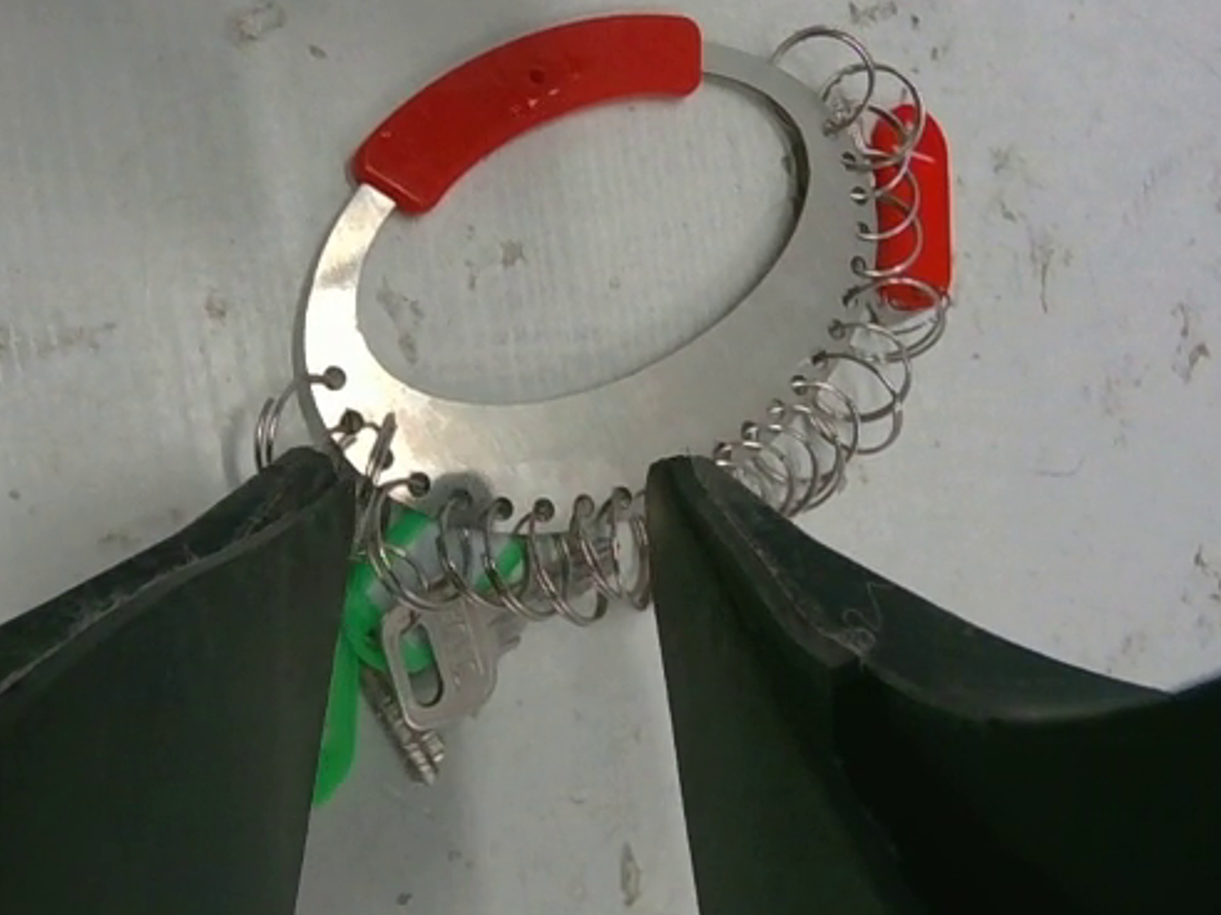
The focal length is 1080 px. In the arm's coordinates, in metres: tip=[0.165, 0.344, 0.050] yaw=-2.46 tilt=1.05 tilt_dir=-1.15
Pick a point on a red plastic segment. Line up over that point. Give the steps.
Red plastic segment: pixel (593, 60)
Spot straight below the gripper: (390, 476)
Error right in the image ~ 0.040 m
Error up in the image ~ 0.082 m
Image right, in the arm's axes = (cos(yaw), sin(yaw)) = (cos(-2.46), sin(-2.46)) = (-0.777, -0.630)
Image up, in the arm's axes = (-sin(yaw), cos(yaw)) = (0.630, -0.777)
Move = error right * image right + error up * image up = 0.040 * (-0.777, -0.630) + 0.082 * (0.630, -0.777) = (0.021, -0.089) m
Goal = tip + move = (0.165, 0.344) + (0.021, -0.089) = (0.186, 0.255) m
Distance to move = sqrt(0.021**2 + (-0.089)**2) = 0.091 m
Lined up before the move (within 0.02 m)? 0.091 >= 0.02, so no
